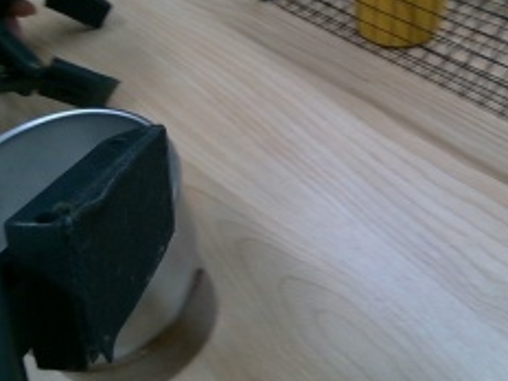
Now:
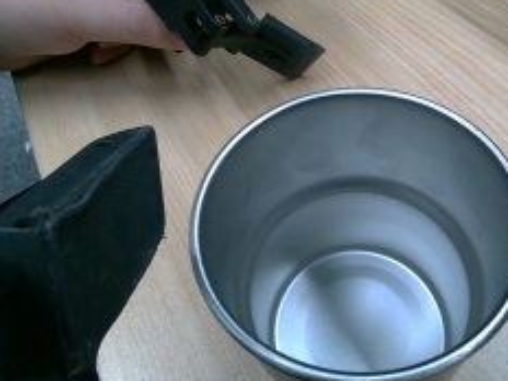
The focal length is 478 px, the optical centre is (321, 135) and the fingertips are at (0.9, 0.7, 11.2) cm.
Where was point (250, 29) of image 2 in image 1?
[36, 72]
